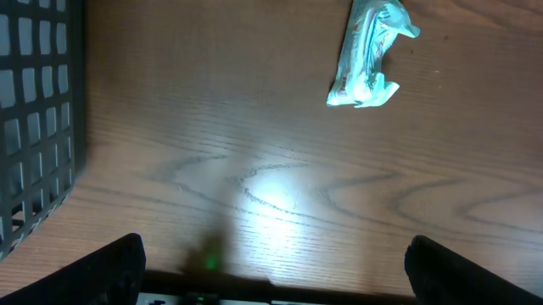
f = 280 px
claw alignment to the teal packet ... right by 95 millimeters / up by 71 millimeters
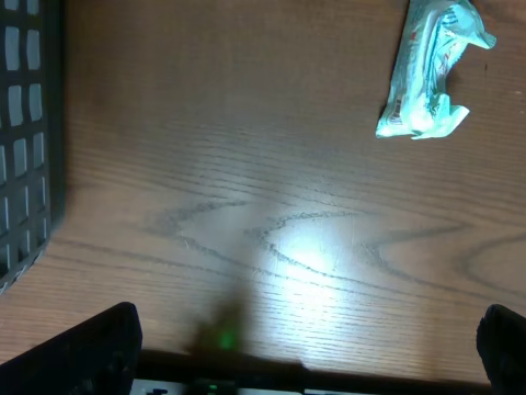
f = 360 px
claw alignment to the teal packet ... right by 96 millimeters / up by 71 millimeters
